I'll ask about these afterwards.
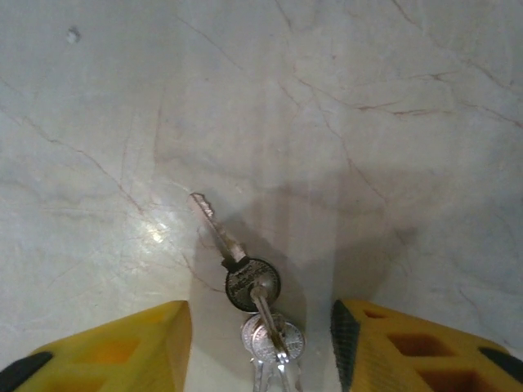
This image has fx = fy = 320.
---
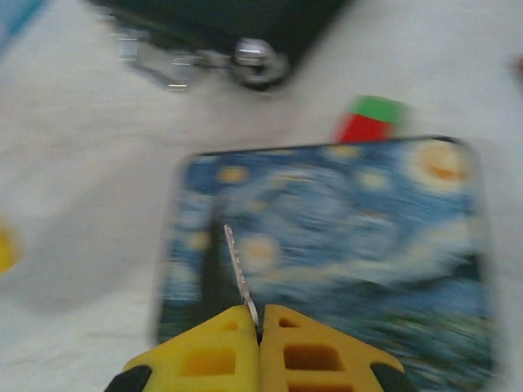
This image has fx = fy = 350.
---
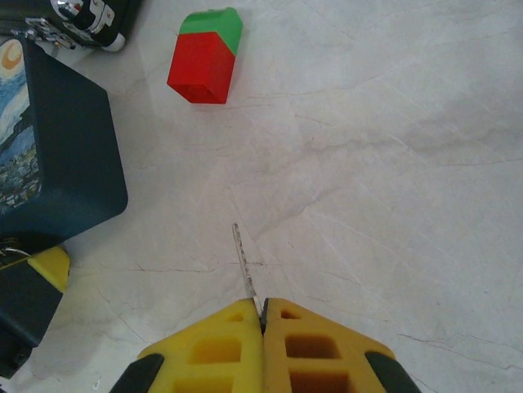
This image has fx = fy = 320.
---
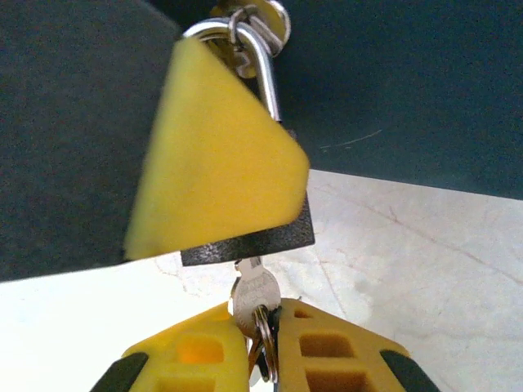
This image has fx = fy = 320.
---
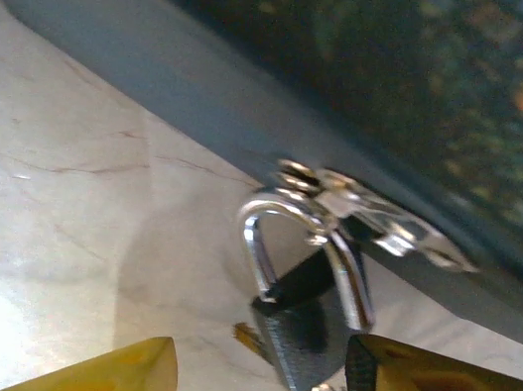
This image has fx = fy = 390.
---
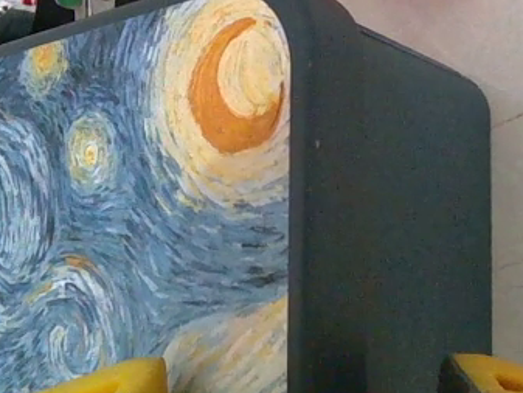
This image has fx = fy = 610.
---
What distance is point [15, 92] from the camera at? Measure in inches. Approximately 5.3 inches
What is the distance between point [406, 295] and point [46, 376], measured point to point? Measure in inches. Approximately 2.8 inches
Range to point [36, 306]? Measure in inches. Approximately 4.9 inches
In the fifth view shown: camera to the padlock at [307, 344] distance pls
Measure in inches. Approximately 3.7 inches
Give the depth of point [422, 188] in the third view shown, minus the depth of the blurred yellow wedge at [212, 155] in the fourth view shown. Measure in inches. 5.2 inches
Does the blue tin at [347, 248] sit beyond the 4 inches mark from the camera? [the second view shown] Yes
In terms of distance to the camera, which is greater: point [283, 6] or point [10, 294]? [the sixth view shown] Point [10, 294]
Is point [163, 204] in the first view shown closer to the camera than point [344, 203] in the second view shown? Yes
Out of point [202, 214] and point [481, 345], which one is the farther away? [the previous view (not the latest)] Point [481, 345]
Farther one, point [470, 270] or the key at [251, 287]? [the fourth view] Point [470, 270]
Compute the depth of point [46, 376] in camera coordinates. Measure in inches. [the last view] Approximately 4.8 inches
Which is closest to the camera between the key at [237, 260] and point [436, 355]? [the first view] Point [436, 355]
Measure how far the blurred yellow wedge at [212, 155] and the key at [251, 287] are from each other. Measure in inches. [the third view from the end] Approximately 1.7 inches
